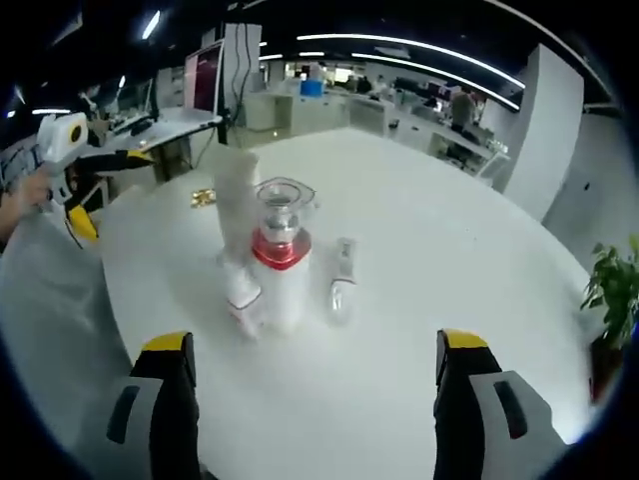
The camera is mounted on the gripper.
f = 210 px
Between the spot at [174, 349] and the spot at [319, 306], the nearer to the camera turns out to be the spot at [174, 349].
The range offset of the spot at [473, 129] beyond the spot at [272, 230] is 2097 mm.
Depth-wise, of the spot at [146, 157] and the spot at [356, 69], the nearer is the spot at [146, 157].
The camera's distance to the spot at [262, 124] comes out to 3160 mm.
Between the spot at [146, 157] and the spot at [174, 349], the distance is 315 mm.
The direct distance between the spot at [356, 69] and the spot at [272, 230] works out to 5547 mm.
